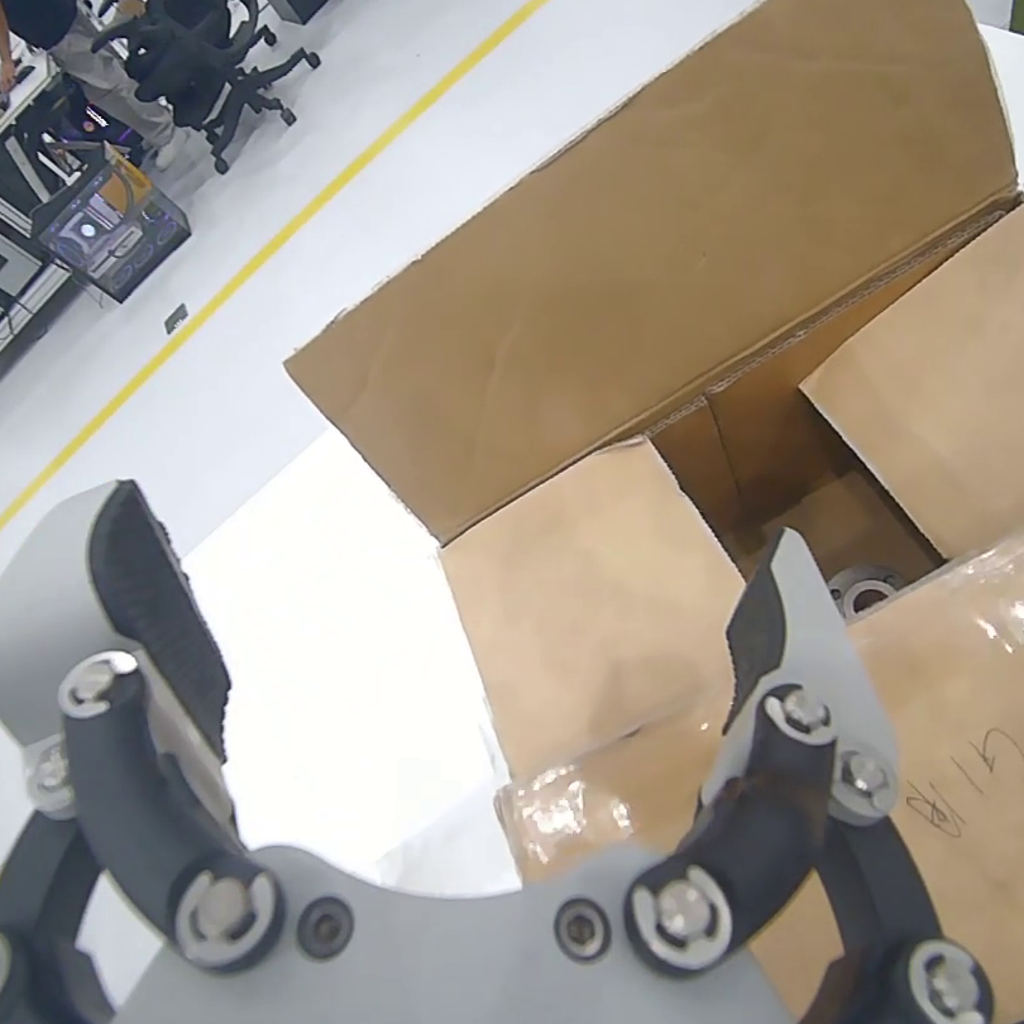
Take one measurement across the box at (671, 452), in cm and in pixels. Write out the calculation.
Actual size ~ 30.2 cm
Edge pixels: (460, 613), (1021, 188)
Apparent size = sqrt((1021 - 460)**2 + (613 - 188)**2) = 704 px
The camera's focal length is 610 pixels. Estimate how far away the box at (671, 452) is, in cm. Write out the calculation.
Depth = focal length * actual size / apparent size = 610 * 30.2 / 704 = 26.2 cm
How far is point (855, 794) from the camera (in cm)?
7.5
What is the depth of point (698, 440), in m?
0.298
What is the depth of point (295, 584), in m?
0.577
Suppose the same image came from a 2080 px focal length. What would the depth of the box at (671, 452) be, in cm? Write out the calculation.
Depth = focal length * actual size / apparent size = 2080 * 30.2 / 704 = 89.2 cm
